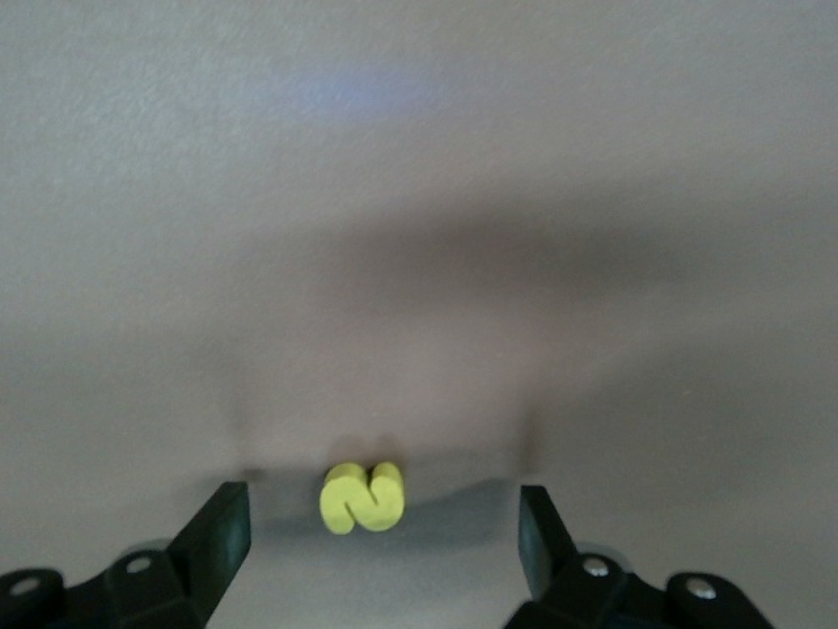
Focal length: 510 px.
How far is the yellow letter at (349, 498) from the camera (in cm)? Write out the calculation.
Actual span ≈ 2.5 cm
Edges: (320, 498), (403, 498)
Apparent span = 403 - 320 = 83 px
Depth = focal length × actual span / apparent span = 510 × 2.5 / 83 = 15.4 cm
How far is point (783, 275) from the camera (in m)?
0.140
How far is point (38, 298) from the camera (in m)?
0.139
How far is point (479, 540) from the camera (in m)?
0.162
